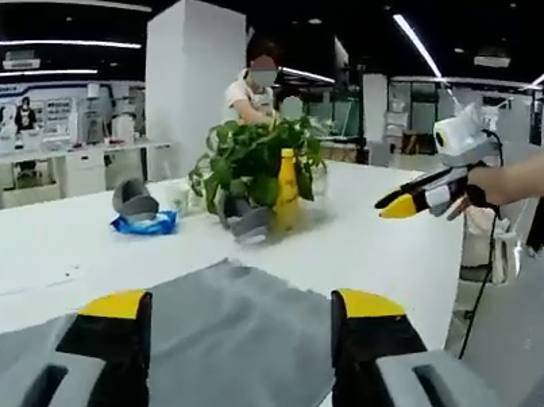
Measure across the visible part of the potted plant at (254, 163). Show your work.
Real size ~ 37.4 cm
Endpoints: (191, 171), (319, 156)
Size in pixels = sqrt((319 - 191)**2 + (171 - 156)**2) = 129 px
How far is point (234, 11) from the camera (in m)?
3.678
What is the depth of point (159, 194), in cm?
104.9
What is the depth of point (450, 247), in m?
0.547
